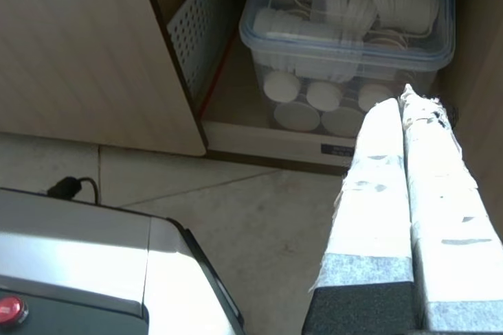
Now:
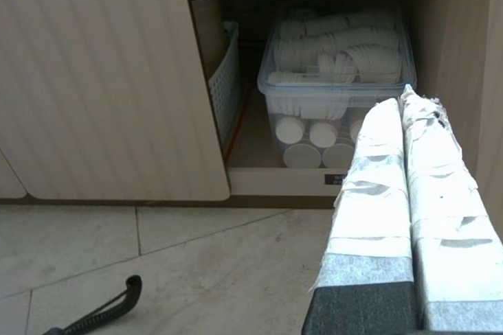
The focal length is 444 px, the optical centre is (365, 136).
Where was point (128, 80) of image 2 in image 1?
[55, 18]
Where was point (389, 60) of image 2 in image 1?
[421, 3]
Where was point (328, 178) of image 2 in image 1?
[325, 147]
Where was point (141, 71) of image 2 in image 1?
[69, 8]
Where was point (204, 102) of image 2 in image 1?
[162, 55]
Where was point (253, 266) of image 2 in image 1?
[228, 239]
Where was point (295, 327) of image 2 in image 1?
[268, 326]
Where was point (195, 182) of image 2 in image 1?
[163, 134]
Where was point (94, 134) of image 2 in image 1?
[27, 73]
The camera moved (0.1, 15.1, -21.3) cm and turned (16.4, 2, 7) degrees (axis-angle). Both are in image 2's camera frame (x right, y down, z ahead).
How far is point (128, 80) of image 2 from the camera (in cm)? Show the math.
In image 1: (55, 18)
Lens distortion: small
Without the rotation = (55, 18) rotated by (-16.4, -2, -7) degrees = (34, 186)
Parallax in y = 186 - 80 = 106 px
Pixels from centre = 186 - 136 = 50 px
Depth = (focal length · move down - pixels from centre · move ahead) / parallax = (444 · 15.1 - 50 · (-21.3)) / 106 = (6704.4 - (-1065)) / 106 = 7769.4 / 106 = 73.3 cm
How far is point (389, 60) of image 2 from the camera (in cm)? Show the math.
In image 1: (421, 3)
Lens distortion: small
Without the rotation = (421, 3) rotated by (-16.4, -2, -7) degrees = (395, 129)
Parallax in y = 129 - 60 = 69 px
Pixels from centre = 129 - 136 = -7 px
Depth = (focal length · move down - pixels from centre · move ahead) / parallax = (444 · 15.1 - (-7) · (-21.3)) / 69 = (6704.4 - 149.1) / 69 = 6555.3 / 69 = 95.0 cm
